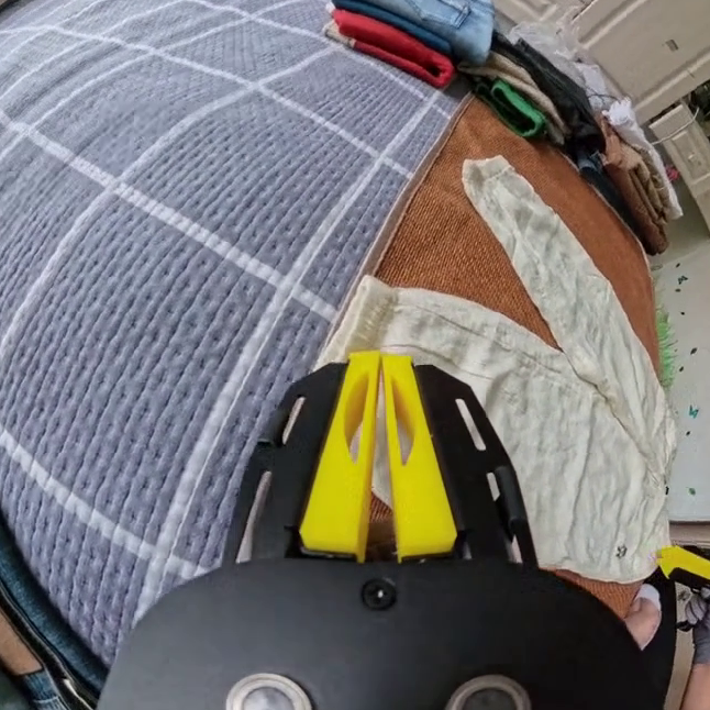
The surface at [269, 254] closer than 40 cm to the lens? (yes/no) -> Yes.
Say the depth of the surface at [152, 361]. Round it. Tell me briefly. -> Around 23 cm.
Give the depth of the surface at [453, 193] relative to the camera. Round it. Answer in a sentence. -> The camera is 43 cm from the surface at [453, 193].
